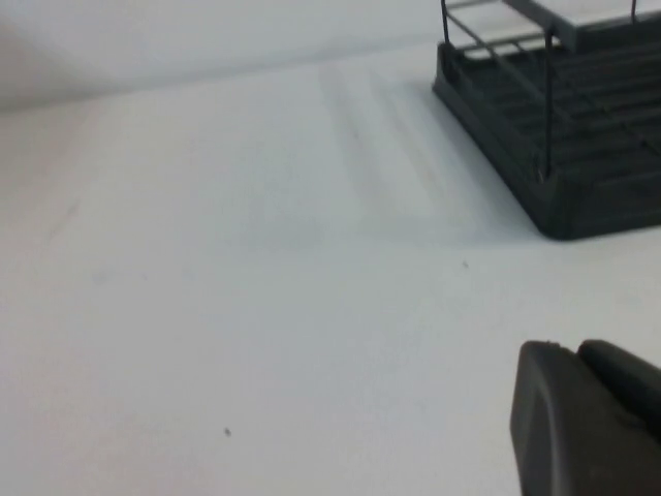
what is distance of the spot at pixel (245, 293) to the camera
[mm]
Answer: 404
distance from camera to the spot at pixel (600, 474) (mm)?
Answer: 69
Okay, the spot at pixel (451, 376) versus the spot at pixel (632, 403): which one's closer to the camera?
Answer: spot at pixel (632, 403)
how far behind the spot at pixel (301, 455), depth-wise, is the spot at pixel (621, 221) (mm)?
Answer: 89
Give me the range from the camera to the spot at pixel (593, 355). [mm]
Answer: 106
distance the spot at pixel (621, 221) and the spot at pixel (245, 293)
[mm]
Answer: 236
